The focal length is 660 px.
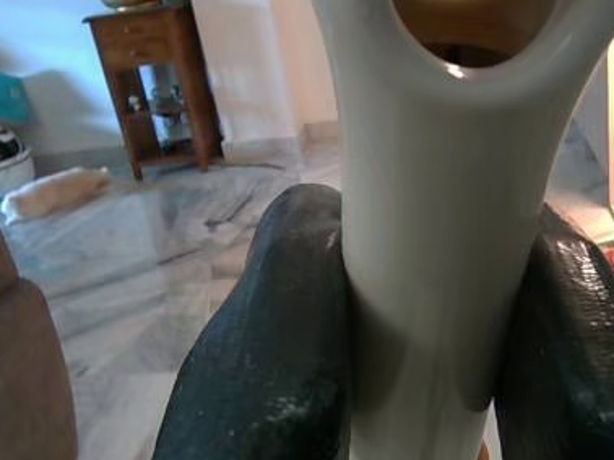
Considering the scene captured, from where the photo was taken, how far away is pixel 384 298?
72mm

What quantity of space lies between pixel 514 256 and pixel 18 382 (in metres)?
1.041

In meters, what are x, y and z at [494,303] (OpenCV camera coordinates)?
(0.021, 0.008, 0.072)

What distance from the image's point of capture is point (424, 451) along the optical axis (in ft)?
0.294

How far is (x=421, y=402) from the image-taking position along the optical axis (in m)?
0.082

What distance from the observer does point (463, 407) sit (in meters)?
0.084

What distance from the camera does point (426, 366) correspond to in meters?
0.077

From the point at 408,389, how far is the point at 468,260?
0.022 metres

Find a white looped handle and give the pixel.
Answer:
(436,158)

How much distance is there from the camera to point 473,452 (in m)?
0.096

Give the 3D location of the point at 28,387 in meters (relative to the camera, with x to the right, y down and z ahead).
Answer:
(-0.399, 0.224, 1.015)

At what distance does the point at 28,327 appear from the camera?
1.022m

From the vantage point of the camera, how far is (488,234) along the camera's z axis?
0.065 metres
